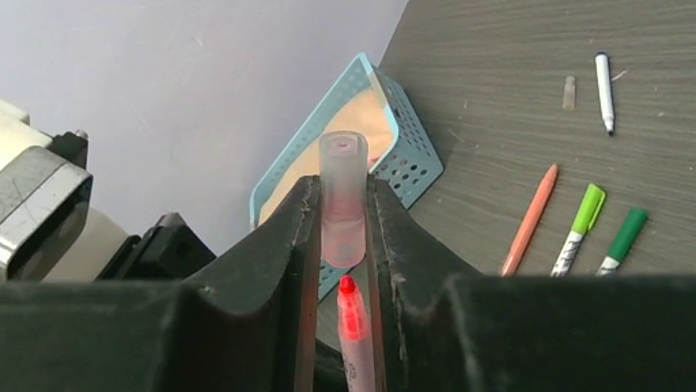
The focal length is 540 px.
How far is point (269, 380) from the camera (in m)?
0.058
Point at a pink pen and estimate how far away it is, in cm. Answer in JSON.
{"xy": [356, 339], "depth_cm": 17.1}
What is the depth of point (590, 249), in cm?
41.8
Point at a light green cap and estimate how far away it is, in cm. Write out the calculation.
Pixel: (594, 196)
Edges: (579, 234), (598, 187)
Span in pixels = √((598 - 579)² + (234 - 187)²) = 51 px
Actual span ≈ 4.0 cm
Depth = focal length × actual span / span in pixels = 540 × 4.0 / 51 = 42.4 cm
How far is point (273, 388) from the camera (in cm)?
6.2
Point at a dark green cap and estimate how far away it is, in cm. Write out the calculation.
Pixel: (636, 217)
Edges: (614, 258), (641, 209)
Span in pixels = √((641 - 614)² + (258 - 209)²) = 56 px
Actual span ≈ 4.1 cm
Depth = focal length × actual span / span in pixels = 540 × 4.1 / 56 = 39.5 cm
